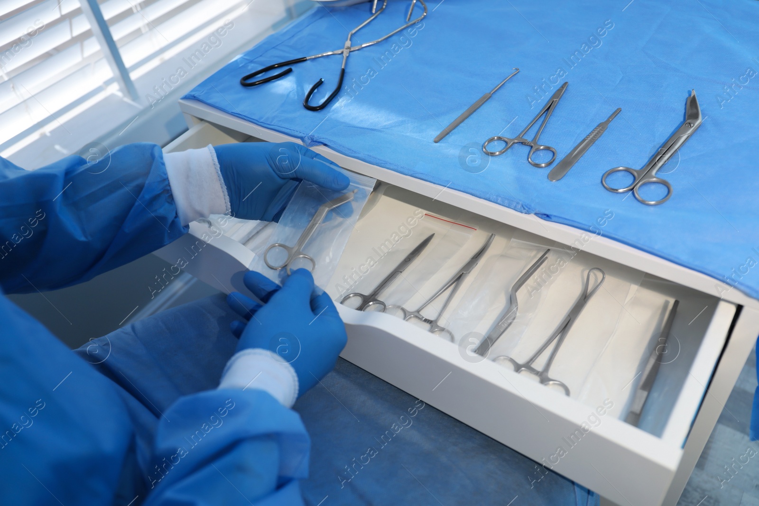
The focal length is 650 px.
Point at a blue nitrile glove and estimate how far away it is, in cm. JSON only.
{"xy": [271, 176], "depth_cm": 72.7}
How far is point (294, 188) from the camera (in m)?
0.767
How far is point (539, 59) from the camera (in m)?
0.809
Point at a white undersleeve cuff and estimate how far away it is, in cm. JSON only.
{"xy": [197, 183], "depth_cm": 72.0}
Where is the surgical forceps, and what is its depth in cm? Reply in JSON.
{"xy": [560, 340], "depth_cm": 64.1}
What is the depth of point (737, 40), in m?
0.792
